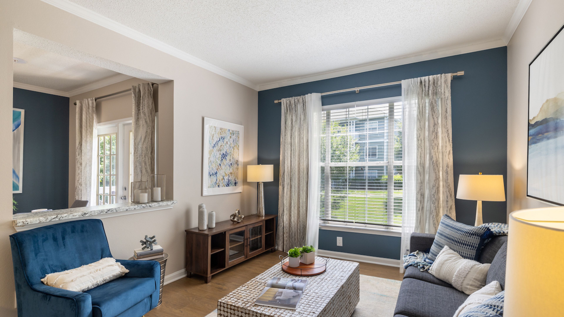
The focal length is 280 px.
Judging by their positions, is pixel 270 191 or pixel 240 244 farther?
pixel 270 191

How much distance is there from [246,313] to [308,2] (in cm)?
246

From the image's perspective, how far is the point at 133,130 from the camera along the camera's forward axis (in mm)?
3854

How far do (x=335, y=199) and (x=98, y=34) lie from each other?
3452mm

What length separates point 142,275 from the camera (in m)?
2.31

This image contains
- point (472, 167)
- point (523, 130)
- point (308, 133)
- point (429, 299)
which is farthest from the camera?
point (308, 133)

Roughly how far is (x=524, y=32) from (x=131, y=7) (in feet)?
11.4

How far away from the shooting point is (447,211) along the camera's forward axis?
3.31 meters

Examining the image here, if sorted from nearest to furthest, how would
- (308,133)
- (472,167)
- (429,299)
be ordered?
(429,299) < (472,167) < (308,133)

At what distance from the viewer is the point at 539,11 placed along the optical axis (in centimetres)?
210

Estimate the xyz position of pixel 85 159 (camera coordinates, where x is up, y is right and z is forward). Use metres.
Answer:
(-0.02, -3.27, 4.71)

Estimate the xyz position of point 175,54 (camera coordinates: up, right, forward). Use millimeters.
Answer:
(1261, -1286, 3430)

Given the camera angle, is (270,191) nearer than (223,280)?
No

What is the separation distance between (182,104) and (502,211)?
12.9 ft

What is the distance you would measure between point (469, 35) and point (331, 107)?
6.09 feet

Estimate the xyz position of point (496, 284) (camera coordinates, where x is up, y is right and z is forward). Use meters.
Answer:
(-0.68, 1.14, 1.52)

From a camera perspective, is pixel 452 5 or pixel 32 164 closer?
pixel 452 5

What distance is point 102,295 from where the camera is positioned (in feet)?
6.39

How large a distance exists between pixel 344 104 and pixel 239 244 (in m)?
2.48

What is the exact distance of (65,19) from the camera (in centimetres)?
244

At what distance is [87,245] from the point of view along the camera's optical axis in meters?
2.33

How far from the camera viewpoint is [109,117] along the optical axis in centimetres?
463

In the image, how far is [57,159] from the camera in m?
5.05
